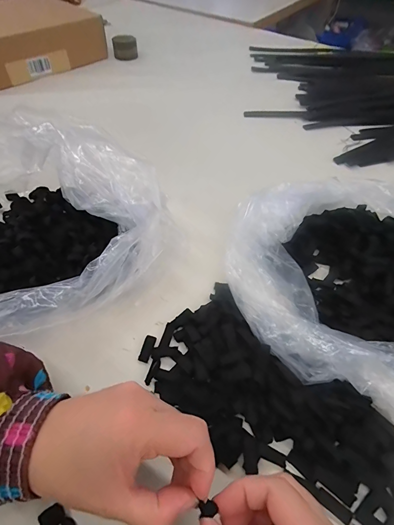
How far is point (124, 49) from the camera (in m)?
0.746
